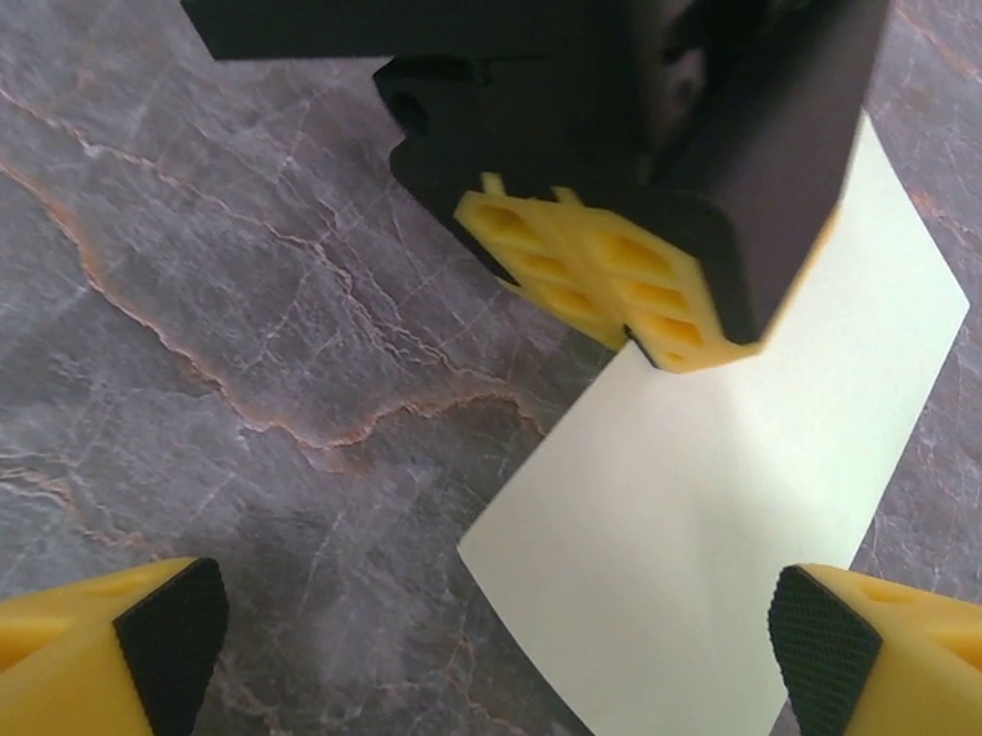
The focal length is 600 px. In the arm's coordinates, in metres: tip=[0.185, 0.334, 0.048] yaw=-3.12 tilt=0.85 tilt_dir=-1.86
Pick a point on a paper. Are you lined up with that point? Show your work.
Paper: pixel (632, 551)
Where the gripper would land if lowered straight down: (444, 585)
Offset right in the picture: about 0.046 m
Offset up in the picture: about 0.007 m
Picture right, in the arm's axes = (cos(yaw), sin(yaw)) = (cos(-3.12), sin(-3.12)) = (-1.000, -0.022)
Picture up, in the arm's axes = (-sin(yaw), cos(yaw)) = (0.022, -1.000)
Move = offset right * picture right + offset up * picture up = 0.046 * (-1.000, -0.022) + 0.007 * (0.022, -1.000) = (-0.046, -0.008) m
New position = tip + move = (0.185, 0.334) + (-0.046, -0.008) = (0.139, 0.326) m
Distance to move = sqrt((-0.046)^2 + (-0.008)^2) = 0.047 m
Lined up (within 0.02 m)? 0.047 >= 0.02, so no
